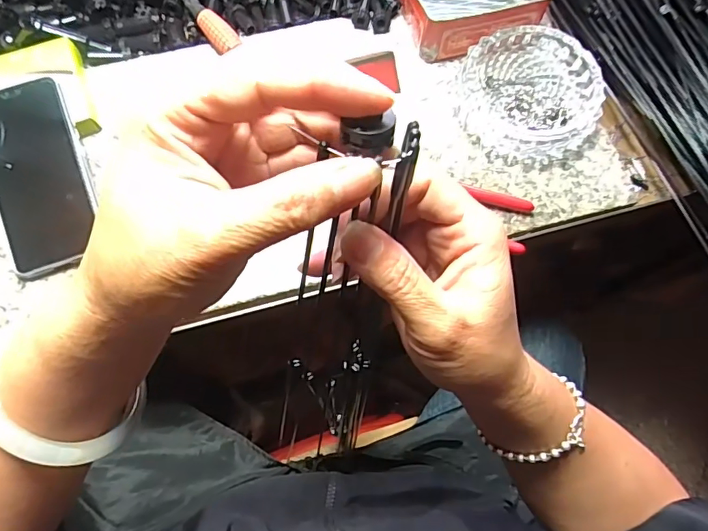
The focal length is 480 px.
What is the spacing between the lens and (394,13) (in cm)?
47.4

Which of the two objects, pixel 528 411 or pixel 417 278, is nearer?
pixel 417 278

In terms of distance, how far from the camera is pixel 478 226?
0.205 metres

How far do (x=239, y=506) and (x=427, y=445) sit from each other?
20.4 cm

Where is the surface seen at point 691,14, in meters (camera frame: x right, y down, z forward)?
(0.300, -0.223, 0.431)

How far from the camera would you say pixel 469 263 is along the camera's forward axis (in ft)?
0.666

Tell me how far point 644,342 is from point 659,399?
13.7 centimetres

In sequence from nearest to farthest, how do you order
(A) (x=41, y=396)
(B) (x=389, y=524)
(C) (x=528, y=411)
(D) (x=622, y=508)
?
(A) (x=41, y=396), (C) (x=528, y=411), (D) (x=622, y=508), (B) (x=389, y=524)

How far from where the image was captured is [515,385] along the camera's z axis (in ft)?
0.731

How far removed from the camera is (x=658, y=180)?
17.34 inches

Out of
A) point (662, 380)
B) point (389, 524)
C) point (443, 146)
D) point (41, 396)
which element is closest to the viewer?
point (41, 396)

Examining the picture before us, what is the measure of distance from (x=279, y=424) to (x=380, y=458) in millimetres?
451

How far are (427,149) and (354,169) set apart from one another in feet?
0.945

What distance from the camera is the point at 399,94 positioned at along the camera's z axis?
44.9 centimetres

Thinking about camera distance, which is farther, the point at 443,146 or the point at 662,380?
the point at 662,380

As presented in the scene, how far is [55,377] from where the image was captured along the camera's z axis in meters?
0.180

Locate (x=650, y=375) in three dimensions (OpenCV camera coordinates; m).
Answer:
(0.666, 0.247, 1.086)

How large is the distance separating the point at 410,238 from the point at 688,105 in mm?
345

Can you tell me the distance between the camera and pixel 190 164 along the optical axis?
6.07 inches

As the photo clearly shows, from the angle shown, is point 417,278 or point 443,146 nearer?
point 417,278

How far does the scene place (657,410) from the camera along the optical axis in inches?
43.31

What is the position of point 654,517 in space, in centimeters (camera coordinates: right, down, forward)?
(16.9, 14.2, 27.3)

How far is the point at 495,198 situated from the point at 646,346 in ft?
2.892
